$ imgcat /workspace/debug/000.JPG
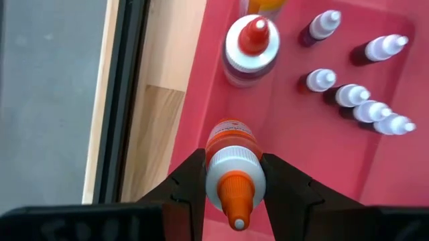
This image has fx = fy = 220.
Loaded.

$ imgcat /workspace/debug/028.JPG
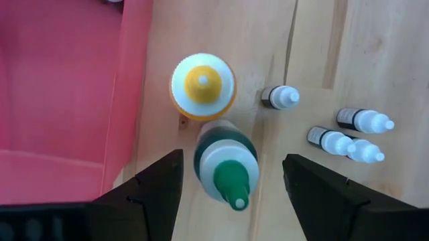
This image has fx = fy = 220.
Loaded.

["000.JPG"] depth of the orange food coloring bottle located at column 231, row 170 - 9.2 cm
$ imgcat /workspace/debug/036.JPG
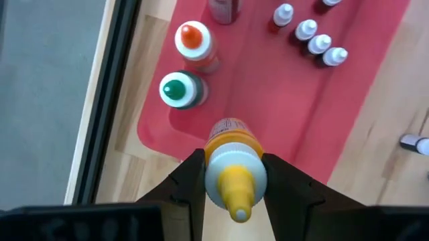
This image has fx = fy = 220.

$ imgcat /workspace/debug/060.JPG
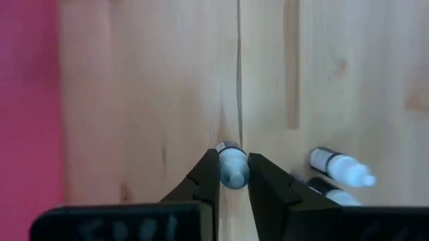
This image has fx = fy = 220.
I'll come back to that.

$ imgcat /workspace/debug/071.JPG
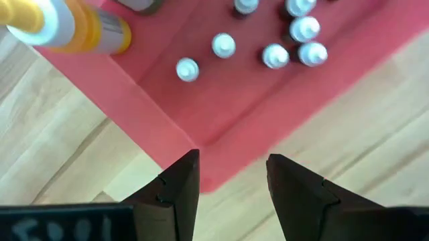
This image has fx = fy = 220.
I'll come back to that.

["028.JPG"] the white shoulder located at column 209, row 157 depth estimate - 9.6 cm
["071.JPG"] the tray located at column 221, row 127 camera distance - 22.7 cm
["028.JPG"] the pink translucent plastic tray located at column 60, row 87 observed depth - 17.9 cm
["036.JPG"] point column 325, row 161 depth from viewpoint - 26.4 cm
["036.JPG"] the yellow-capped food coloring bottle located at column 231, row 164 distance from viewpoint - 9.0 cm
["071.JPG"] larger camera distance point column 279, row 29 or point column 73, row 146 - point column 73, row 146
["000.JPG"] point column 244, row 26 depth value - 10.5 cm
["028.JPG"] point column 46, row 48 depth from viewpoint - 17.4 cm
